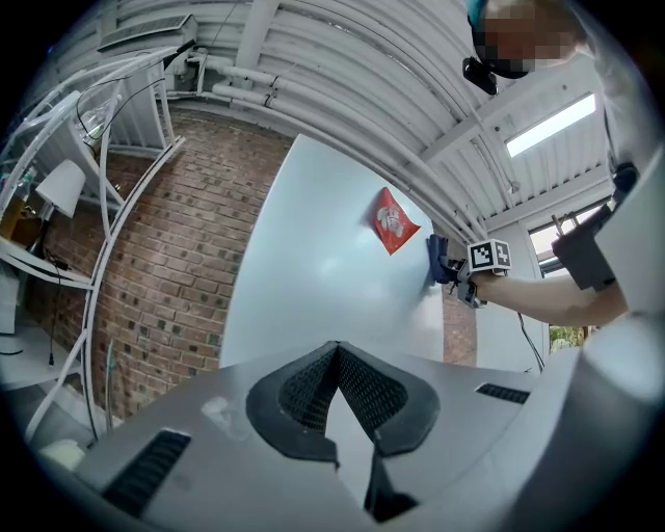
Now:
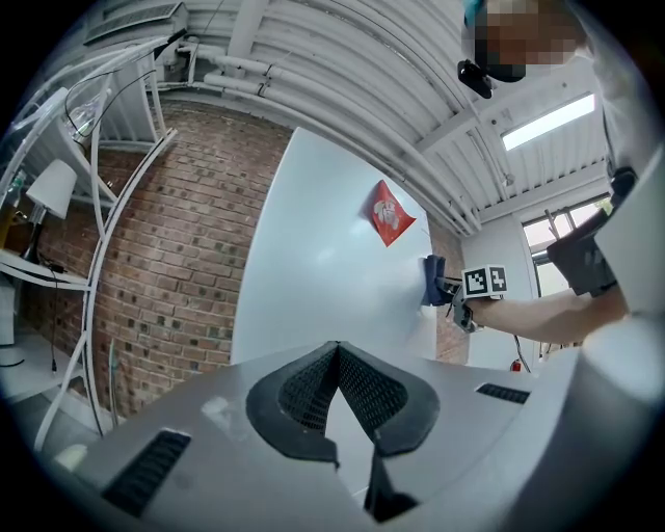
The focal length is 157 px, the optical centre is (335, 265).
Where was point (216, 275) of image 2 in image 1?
[219, 282]
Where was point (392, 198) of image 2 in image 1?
[396, 206]
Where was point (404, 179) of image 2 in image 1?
[409, 189]
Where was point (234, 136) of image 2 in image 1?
[241, 146]
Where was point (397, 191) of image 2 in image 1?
[401, 199]
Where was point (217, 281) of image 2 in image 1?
[219, 288]
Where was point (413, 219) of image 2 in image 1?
[417, 227]
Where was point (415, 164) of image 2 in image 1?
[419, 174]
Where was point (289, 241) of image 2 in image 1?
[287, 247]
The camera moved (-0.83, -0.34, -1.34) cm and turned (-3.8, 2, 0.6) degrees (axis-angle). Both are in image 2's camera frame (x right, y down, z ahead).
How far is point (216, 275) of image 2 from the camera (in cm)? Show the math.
Match in image 1: (219, 282)
Lens distortion: too large to triangulate
Depth by eye ≈ 65.8 cm
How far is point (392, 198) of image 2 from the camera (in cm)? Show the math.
Match in image 1: (396, 206)
Lens distortion: small
With the camera's turn undone = (396, 206) rotated by (3.8, -2, -0.6) degrees = (391, 194)
Parallax in y = 194 - 198 = -4 px, too small to triangulate
Depth by eye ≈ 39.3 cm
